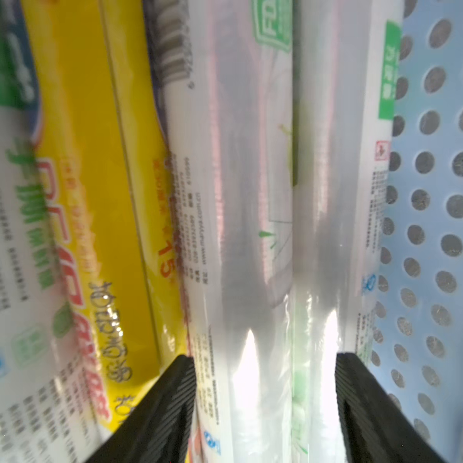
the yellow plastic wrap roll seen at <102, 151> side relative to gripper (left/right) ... left
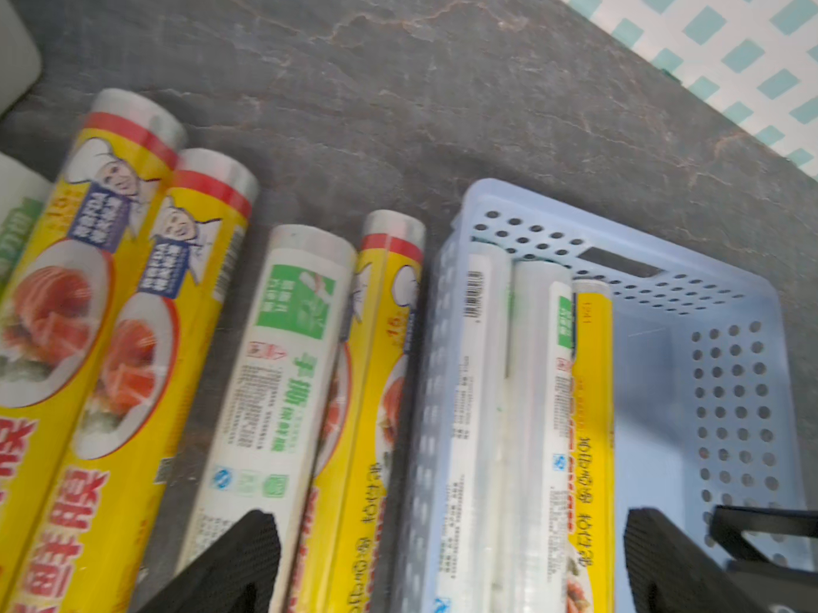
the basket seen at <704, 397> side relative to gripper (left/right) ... right
